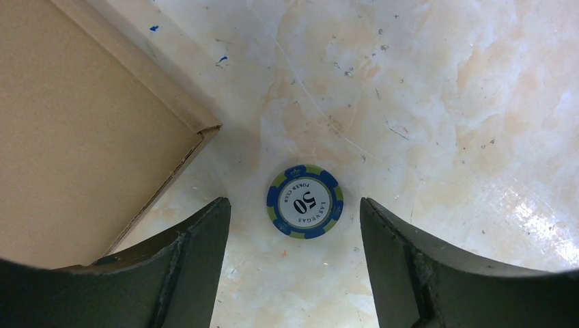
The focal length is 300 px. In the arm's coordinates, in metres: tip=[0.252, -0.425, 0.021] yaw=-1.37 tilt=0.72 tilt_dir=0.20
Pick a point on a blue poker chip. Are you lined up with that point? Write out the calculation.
Blue poker chip: pixel (304, 194)
Where the gripper would land, going straight down: (294, 199)
Offset right in the image: about 0.006 m
Offset up in the image: about 0.003 m
Image right, in the arm's axes = (cos(yaw), sin(yaw)) = (cos(-1.37), sin(-1.37)) = (0.199, -0.980)
Image up, in the arm's axes = (-sin(yaw), cos(yaw)) = (0.980, 0.199)
Move = offset right * image right + offset up * image up = 0.006 * (0.199, -0.980) + 0.003 * (0.980, 0.199) = (0.004, -0.005) m
Goal = tip + move = (0.252, -0.425) + (0.004, -0.005) = (0.256, -0.430) m
Length of the move = sqrt(0.004^2 + (-0.005)^2) = 0.006 m
Lined up (within 0.02 m)? 0.006 < 0.02, so yes
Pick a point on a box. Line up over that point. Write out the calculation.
Box: pixel (105, 129)
Where the gripper would land, going straight down: (294, 199)
Offset right in the image: about -0.092 m
Offset up in the image: about 0.037 m
Image right, in the arm's axes = (cos(yaw), sin(yaw)) = (cos(-1.37), sin(-1.37)) = (0.199, -0.980)
Image up, in the arm's axes = (-sin(yaw), cos(yaw)) = (0.980, 0.199)
Move = offset right * image right + offset up * image up = -0.092 * (0.199, -0.980) + 0.037 * (0.980, 0.199) = (0.018, 0.098) m
Goal = tip + move = (0.252, -0.425) + (0.018, 0.098) = (0.270, -0.327) m
Length of the move = sqrt(0.018^2 + 0.098^2) = 0.100 m
Already lined up (within 0.02 m)? 0.100 >= 0.02, so no
